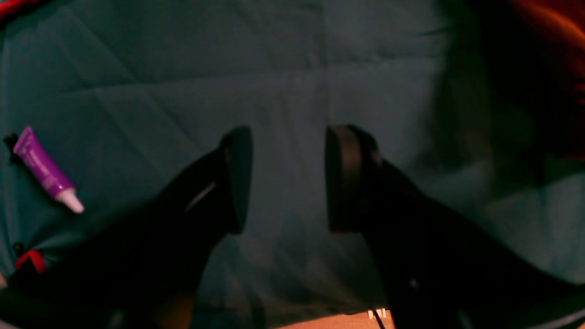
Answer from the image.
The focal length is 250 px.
the spot at column 280, row 94 depth (from camera):
17.7 cm.
estimated depth of the spot at column 35, row 34:
19.7 cm.
measured depth of the spot at column 67, row 186:
18.5 cm.
the spot at column 299, row 292 camera distance:
18.0 cm.
